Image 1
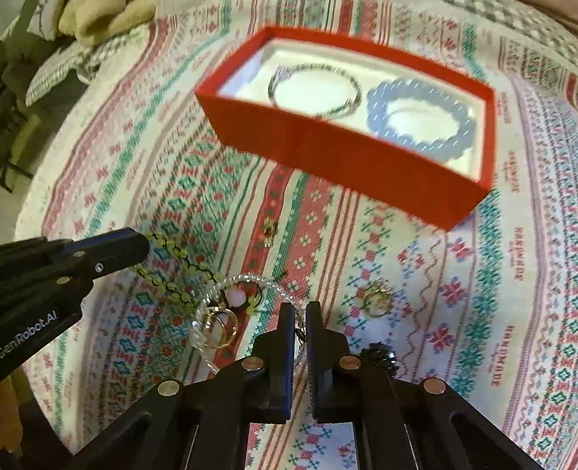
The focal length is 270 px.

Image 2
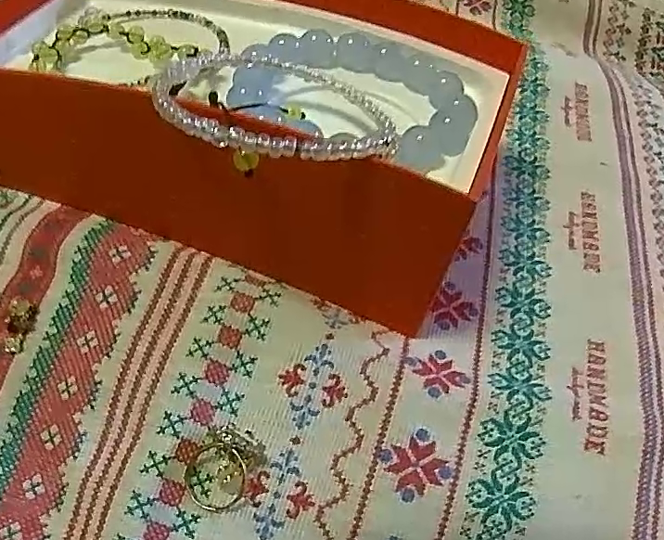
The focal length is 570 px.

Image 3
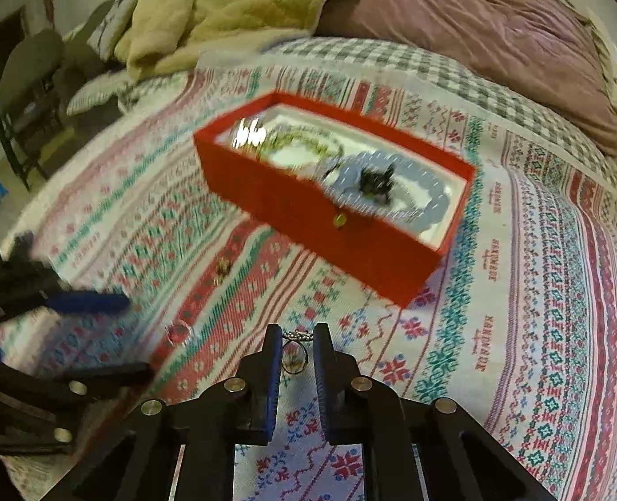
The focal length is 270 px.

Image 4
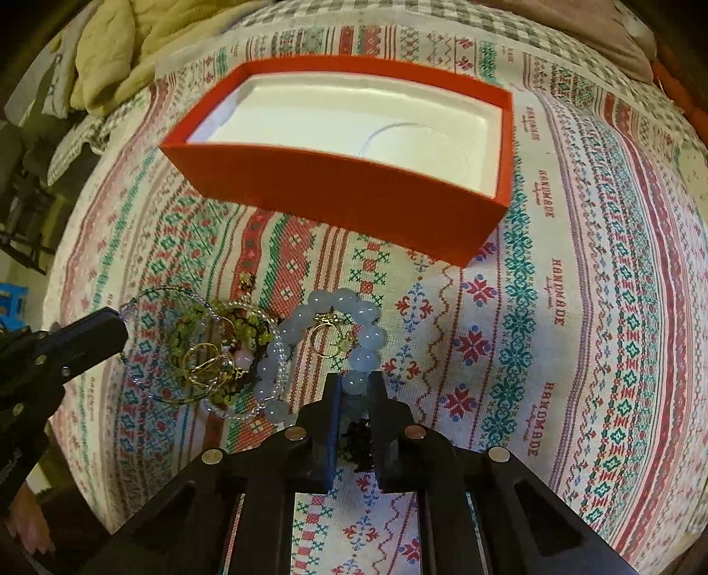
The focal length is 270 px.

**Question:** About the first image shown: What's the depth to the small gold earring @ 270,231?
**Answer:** 167mm

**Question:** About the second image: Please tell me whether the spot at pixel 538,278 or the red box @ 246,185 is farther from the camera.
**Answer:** the spot at pixel 538,278

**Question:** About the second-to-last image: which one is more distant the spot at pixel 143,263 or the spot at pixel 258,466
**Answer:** the spot at pixel 143,263

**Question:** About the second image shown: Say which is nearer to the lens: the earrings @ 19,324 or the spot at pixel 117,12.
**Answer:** the earrings @ 19,324

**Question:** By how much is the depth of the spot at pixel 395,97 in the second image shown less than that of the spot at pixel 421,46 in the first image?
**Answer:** 54mm

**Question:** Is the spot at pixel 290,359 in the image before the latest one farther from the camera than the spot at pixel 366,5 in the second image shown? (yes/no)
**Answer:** no

